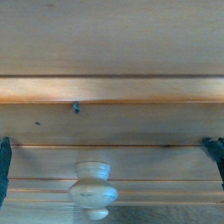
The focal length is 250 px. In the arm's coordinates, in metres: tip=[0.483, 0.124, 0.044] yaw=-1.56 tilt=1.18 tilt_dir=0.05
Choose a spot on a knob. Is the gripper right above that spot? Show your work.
Knob: at (93, 190)
Going straight down, the gripper lands at: (107, 142)
Offset right in the image ≈ -0.007 m
Offset up in the image ≈ -0.012 m
Image right, in the arm's axes = (cos(yaw), sin(yaw)) = (cos(-1.56), sin(-1.56)) = (0.011, -1.000)
Image up, in the arm's axes = (-sin(yaw), cos(yaw)) = (1.000, 0.011)
Move = offset right × image right + offset up × image up = -0.007 × (0.011, -1.000) + (-0.012) × (1.000, 0.011) = (-0.012, 0.007) m
Goal = tip + move = (0.483, 0.124) + (-0.012, 0.007) = (0.471, 0.131) m
Length of the move = √((-0.012)² + 0.007²) = 0.014 m
Lined up (within 0.02 m)? 0.014 < 0.02, so yes
